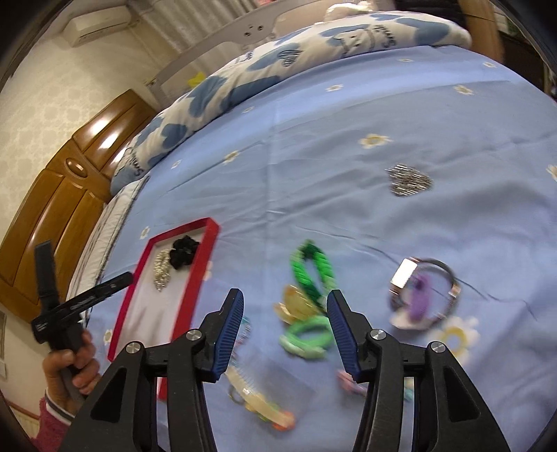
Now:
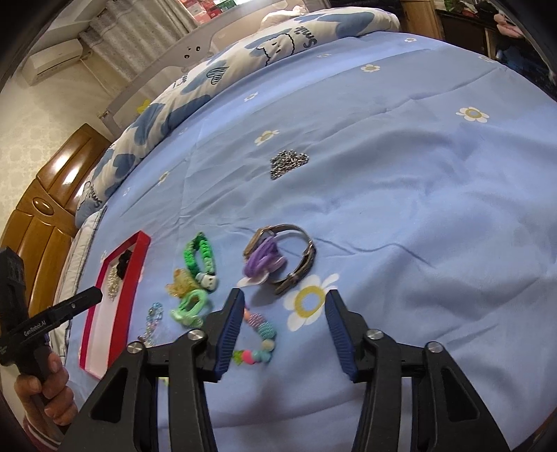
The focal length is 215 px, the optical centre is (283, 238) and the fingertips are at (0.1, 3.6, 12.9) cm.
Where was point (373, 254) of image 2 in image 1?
[507, 305]
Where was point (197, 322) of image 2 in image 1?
[322, 355]
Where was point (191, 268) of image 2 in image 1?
[308, 287]
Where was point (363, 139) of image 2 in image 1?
[488, 181]
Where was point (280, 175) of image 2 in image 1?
[405, 193]
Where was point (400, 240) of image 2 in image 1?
[526, 298]
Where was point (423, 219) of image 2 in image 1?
[536, 281]
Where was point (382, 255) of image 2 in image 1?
[513, 308]
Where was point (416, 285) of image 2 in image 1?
[531, 340]
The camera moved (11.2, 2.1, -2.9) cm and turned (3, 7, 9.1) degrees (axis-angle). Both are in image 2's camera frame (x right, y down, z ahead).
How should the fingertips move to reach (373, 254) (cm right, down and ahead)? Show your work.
Same point in image 1: (507, 305)
Lens distortion: too large to triangulate
Depth by eye ≈ 14.5 cm
Right of the camera ≈ 6.5 cm
Down from the camera ≈ 1.1 cm
Offset = (right, down, depth) - fingertips = (6.5, 1.1, 14.5) - (0.1, 3.6, 12.9) = (6.4, -2.5, 1.6) cm
Between the fingers? no
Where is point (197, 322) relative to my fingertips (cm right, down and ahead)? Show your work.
Same point in image 1: (322, 355)
Lens distortion: too large to triangulate
Depth by eye ≈ 19.0 cm
Right of the camera ≈ -8.5 cm
Down from the camera ≈ 8.3 cm
Offset = (right, down, depth) - fingertips = (-8.5, 8.3, 19.0) - (0.1, 3.6, 12.9) = (-8.6, 4.7, 6.1) cm
Between the fingers? no
